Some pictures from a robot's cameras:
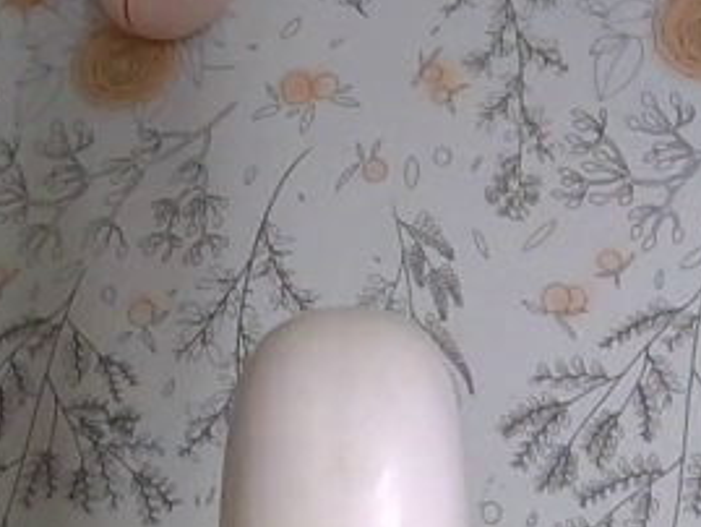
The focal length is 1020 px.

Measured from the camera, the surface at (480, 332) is 0.315 m away.
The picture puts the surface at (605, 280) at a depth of 0.316 m.
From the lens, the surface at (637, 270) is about 0.316 m away.
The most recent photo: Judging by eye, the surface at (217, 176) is 0.348 m from the camera.
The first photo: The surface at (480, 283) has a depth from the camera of 0.321 m.
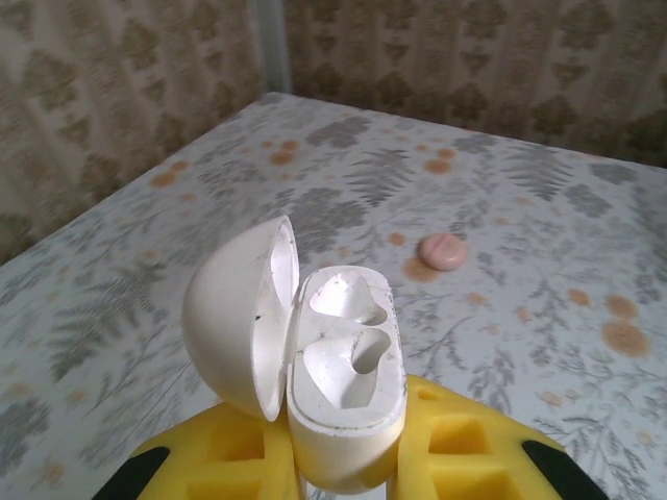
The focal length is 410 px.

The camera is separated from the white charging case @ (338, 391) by 0.069 m.
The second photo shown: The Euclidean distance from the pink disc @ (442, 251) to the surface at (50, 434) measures 0.400 m.
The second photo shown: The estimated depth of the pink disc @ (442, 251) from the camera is 0.446 m.
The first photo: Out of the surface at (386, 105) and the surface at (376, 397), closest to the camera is the surface at (376, 397).
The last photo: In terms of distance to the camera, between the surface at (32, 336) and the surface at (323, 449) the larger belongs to the surface at (32, 336).
